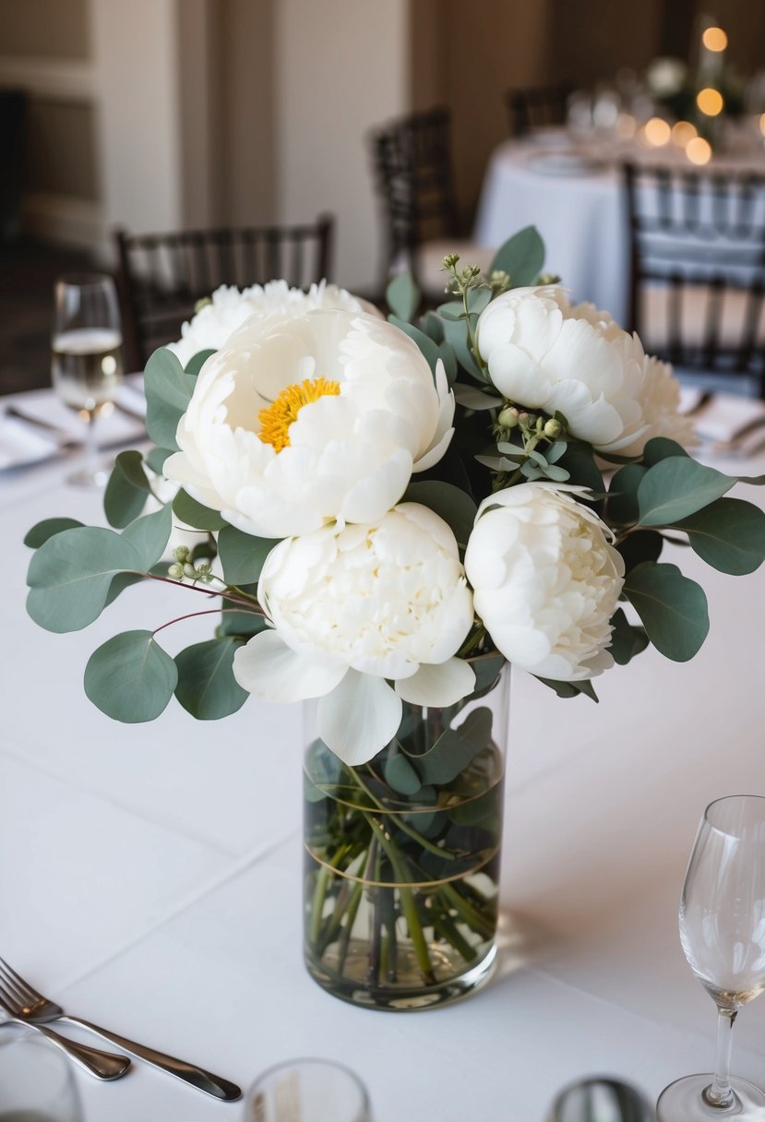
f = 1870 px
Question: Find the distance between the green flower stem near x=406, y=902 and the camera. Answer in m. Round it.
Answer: 1.10 m.

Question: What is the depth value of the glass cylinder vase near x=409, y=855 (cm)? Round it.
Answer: 109 cm.

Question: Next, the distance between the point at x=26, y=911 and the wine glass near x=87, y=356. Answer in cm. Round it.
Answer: 82 cm.

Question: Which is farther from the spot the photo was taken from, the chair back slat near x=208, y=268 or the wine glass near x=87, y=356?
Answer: The chair back slat.

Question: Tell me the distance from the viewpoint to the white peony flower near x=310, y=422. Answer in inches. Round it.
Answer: 36 in.

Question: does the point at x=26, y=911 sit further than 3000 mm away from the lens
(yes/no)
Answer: No.

